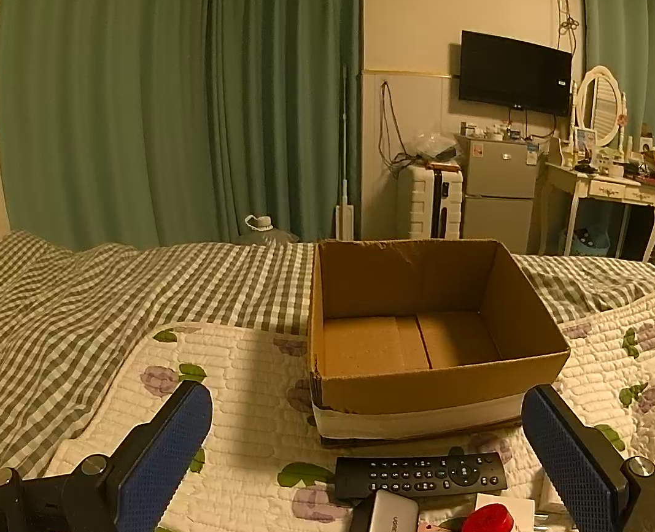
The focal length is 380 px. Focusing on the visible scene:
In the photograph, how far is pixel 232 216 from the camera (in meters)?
2.383

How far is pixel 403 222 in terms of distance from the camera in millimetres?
2011

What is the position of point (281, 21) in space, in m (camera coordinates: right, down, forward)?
(-0.312, -1.479, 1.933)

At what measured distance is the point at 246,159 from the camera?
228.0 cm

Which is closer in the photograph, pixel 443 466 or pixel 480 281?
pixel 443 466

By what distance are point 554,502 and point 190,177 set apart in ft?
6.872

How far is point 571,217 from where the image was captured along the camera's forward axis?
5.644 feet

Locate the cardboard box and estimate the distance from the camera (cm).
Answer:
[428,385], 26.1 cm

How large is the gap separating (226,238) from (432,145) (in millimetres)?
1401

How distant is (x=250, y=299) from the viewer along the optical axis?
1.671 ft

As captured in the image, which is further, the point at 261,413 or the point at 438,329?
the point at 438,329

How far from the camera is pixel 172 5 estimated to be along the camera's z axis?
1.453 meters

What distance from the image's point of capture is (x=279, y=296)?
1.674 ft

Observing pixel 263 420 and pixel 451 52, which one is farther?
pixel 451 52

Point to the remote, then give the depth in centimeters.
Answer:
[420, 474], 28.0 centimeters

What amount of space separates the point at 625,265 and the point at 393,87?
1783 mm

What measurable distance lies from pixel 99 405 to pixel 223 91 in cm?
219.5

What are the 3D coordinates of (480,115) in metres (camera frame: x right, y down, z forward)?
(0.888, -0.909, 1.987)

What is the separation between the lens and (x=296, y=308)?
48.6cm
